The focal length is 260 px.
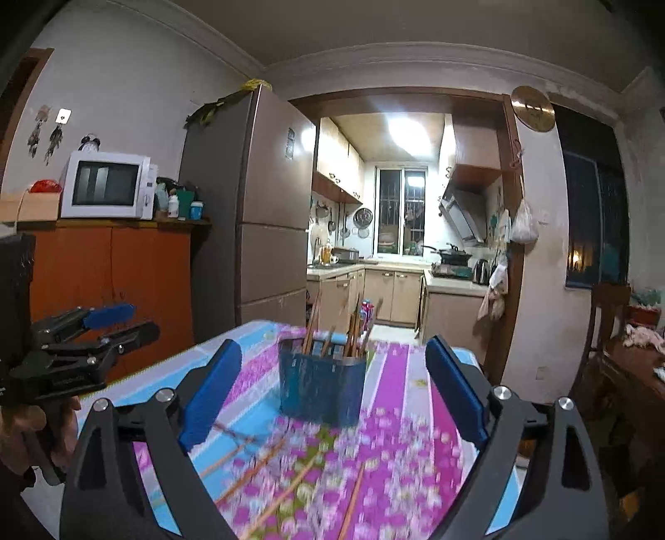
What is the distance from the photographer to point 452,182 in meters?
1.971

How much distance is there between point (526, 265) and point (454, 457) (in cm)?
133.9

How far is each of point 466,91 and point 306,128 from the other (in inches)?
42.89

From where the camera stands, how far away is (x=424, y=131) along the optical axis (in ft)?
7.698

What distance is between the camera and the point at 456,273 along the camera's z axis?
6.845 ft

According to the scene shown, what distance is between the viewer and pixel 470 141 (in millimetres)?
1455

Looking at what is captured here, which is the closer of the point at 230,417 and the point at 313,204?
the point at 230,417

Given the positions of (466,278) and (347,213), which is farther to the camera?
(347,213)

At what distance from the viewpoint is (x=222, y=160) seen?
41.33 inches

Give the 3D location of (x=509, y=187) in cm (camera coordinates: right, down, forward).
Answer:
(112.5, -56.2, 127.9)

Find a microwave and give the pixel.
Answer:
(106,185)

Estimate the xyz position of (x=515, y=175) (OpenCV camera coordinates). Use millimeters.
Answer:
(1092, -601, 1161)

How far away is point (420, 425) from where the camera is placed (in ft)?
1.245

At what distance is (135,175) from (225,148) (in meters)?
0.488

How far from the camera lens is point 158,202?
0.863 m

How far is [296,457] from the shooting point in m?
0.303

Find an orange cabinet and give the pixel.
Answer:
[112, 287]

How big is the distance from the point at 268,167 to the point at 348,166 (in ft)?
6.526

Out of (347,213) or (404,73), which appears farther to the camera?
(347,213)

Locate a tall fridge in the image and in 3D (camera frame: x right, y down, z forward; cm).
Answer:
(254, 208), at (-34.7, -29.1, 105.3)
